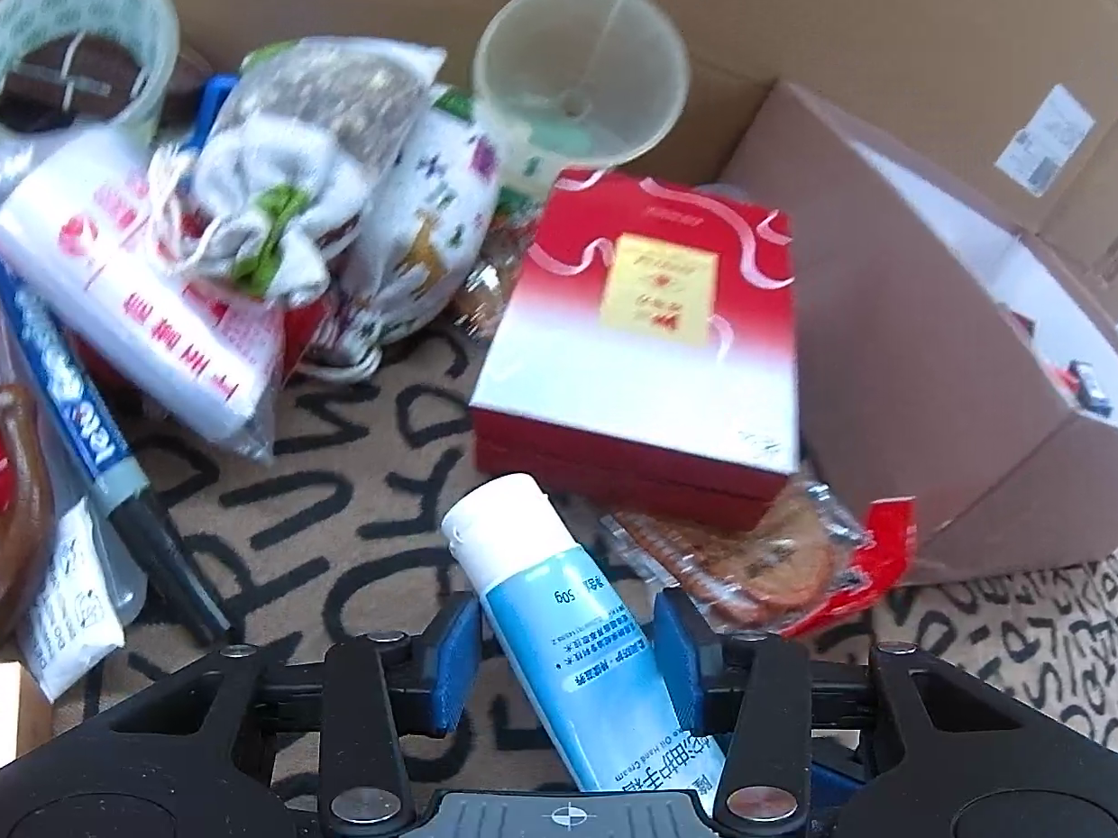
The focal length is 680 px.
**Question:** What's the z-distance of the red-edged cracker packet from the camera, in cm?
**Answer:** Around 23.0 cm.

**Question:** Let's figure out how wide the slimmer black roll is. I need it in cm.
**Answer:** Not in view.

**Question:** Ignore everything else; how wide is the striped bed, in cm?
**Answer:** Not visible.

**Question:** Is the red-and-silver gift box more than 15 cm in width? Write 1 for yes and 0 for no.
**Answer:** 0

